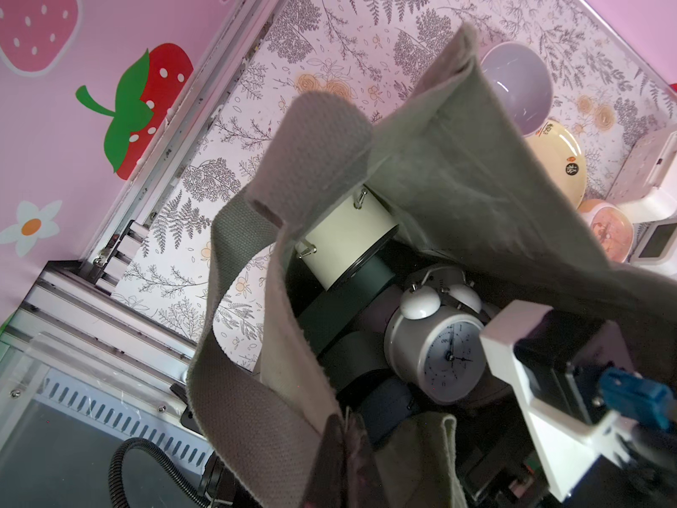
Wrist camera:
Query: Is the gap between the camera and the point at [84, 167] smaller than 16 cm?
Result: No.
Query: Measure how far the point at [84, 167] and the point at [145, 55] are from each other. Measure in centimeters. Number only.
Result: 13.3
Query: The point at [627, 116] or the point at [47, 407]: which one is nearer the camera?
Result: point at [47, 407]
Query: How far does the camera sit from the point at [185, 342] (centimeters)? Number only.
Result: 37.3
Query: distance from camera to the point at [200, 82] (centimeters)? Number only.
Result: 38.0
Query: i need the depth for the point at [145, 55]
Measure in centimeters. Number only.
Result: 32.8
